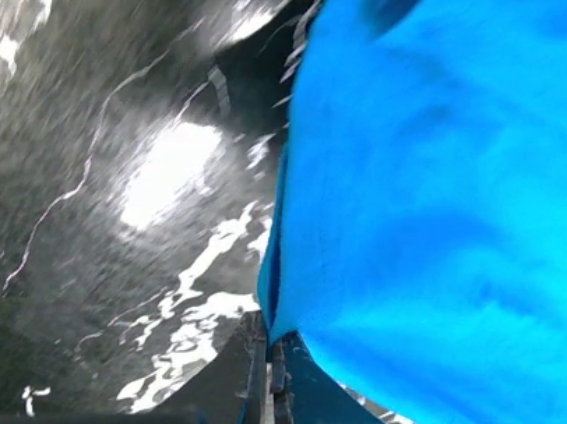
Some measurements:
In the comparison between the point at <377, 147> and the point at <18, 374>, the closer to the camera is the point at <377, 147>.
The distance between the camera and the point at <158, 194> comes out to 20.8 centimeters.
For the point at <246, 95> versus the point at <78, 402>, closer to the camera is the point at <246, 95>.
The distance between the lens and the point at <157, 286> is 22.9 centimeters.
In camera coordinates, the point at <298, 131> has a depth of 19.5 centimeters.
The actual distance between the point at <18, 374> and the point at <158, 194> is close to 11.1 centimeters.
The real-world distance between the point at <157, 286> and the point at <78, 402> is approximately 7.9 centimeters.
